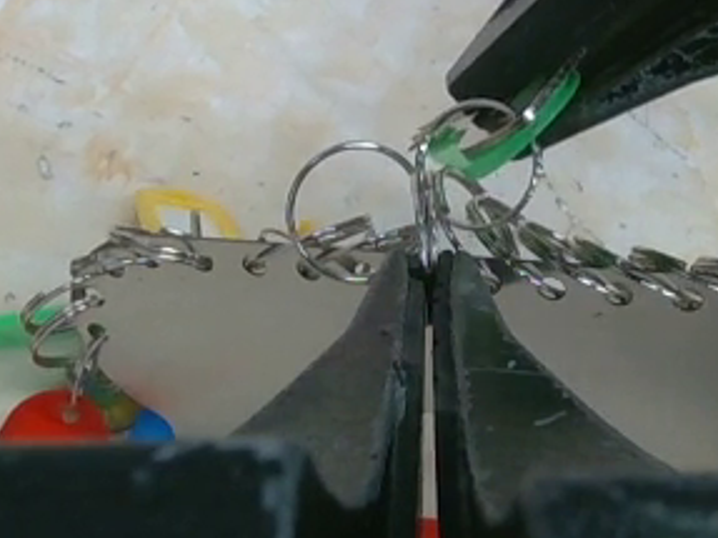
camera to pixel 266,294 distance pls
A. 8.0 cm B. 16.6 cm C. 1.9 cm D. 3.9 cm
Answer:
B
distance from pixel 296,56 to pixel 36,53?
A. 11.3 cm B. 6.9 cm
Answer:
B
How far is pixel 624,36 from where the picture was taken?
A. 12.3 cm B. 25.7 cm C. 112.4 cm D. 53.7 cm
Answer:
A
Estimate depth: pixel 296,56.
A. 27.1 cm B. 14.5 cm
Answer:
A
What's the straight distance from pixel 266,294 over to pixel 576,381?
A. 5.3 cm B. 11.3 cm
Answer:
A
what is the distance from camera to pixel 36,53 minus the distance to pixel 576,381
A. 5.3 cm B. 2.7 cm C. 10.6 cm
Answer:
C
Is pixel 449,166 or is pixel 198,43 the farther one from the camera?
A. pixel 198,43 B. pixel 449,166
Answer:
A
